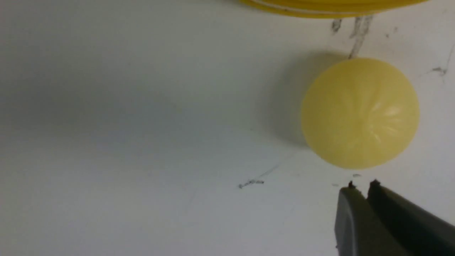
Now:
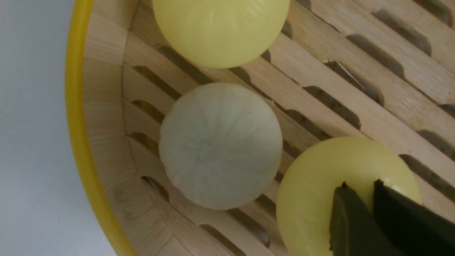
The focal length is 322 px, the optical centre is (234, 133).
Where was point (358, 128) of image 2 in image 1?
out of view
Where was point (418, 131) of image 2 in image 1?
out of view
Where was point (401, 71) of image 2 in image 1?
out of view
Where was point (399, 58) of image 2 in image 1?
out of view
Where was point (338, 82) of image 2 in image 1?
out of view
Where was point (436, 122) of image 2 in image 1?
out of view
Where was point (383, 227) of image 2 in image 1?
on the gripper
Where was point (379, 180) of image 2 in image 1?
moved
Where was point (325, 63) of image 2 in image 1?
out of view
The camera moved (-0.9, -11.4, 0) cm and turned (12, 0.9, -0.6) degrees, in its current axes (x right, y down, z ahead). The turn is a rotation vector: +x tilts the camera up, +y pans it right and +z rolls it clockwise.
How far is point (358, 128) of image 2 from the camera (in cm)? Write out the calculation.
In image 1: out of view, so can't triangulate
Depth by eye ≈ 14.8 cm
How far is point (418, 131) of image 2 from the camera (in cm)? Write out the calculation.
In image 1: out of view, so can't triangulate
Depth by eye ≈ 14.4 cm
